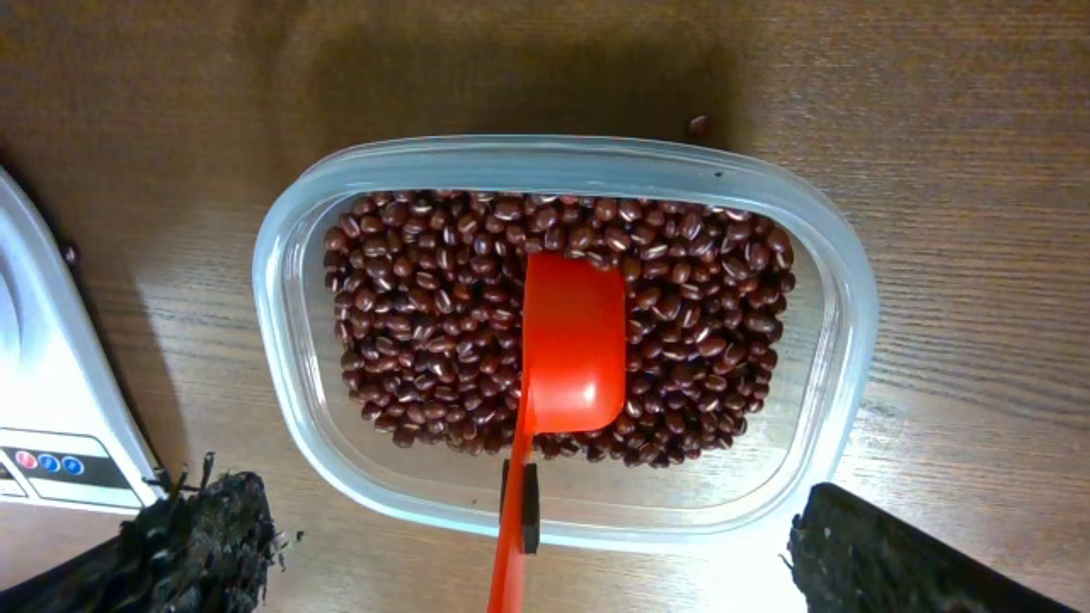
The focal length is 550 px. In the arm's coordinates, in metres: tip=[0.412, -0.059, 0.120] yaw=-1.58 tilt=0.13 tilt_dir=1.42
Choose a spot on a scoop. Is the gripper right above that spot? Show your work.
Scoop: at (573, 305)
Where the gripper would land: (571, 343)
Gap right in the image ≈ -0.001 m
Gap up in the image ≈ 0.008 m
Image right, in the arm's axes = (cos(yaw), sin(yaw)) = (cos(-1.58), sin(-1.58)) = (-0.009, -1.000)
Image up, in the arm's axes = (-sin(yaw), cos(yaw)) = (1.000, -0.009)
Move = gap right · image right + gap up · image up = -0.001 · (-0.009, -1.000) + 0.008 · (1.000, -0.009) = (0.008, 0.001) m
New position = tip + move = (0.412, -0.059) + (0.008, 0.001) = (0.420, -0.058) m
Length of the move = √(0.008² + 0.001²) = 0.008 m
Lined up (within 0.02 m)? 0.008 < 0.02, so yes
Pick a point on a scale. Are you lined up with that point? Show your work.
Scale: at (77, 460)
Where the gripper would land: (571, 343)
Gap right in the image ≈ -0.251 m
Gap up in the image ≈ -0.113 m
Image right, in the arm's axes = (cos(yaw), sin(yaw)) = (cos(-1.58), sin(-1.58)) = (-0.009, -1.000)
Image up, in the arm's axes = (-sin(yaw), cos(yaw)) = (1.000, -0.009)
Move = gap right · image right + gap up · image up = -0.251 · (-0.009, -1.000) + (-0.113) · (1.000, -0.009) = (-0.111, 0.252) m
New position = tip + move = (0.412, -0.059) + (-0.111, 0.252) = (0.301, 0.193) m
Length of the move = √((-0.111)² + 0.252²) = 0.275 m
Lined up (within 0.02 m)? 0.275 ≥ 0.02, so no
